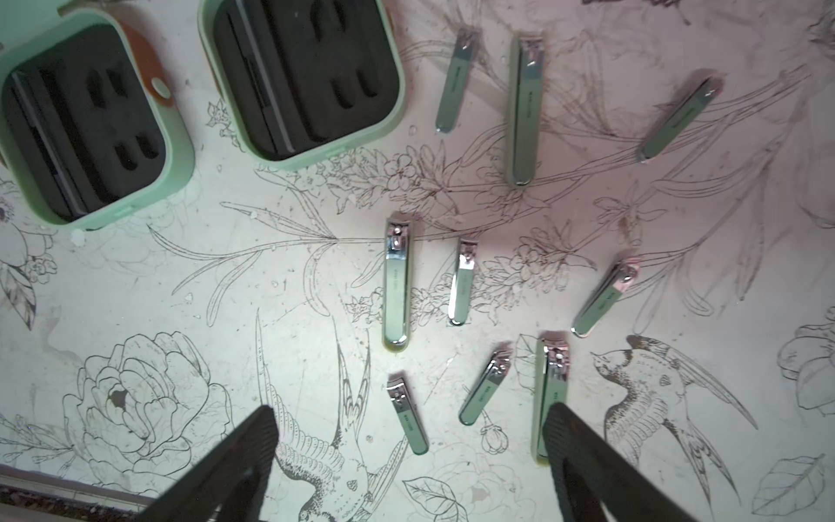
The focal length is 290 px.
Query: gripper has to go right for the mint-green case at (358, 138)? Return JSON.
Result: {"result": false}
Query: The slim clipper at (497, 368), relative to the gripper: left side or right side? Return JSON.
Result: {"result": "right"}
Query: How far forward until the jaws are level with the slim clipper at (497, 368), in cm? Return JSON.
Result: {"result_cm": 8.0}
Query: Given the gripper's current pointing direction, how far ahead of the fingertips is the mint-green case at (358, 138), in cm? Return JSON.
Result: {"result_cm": 12.5}
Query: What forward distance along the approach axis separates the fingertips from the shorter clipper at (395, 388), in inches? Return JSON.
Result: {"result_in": 3.2}
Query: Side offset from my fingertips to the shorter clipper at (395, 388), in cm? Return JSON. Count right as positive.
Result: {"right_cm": -1.2}
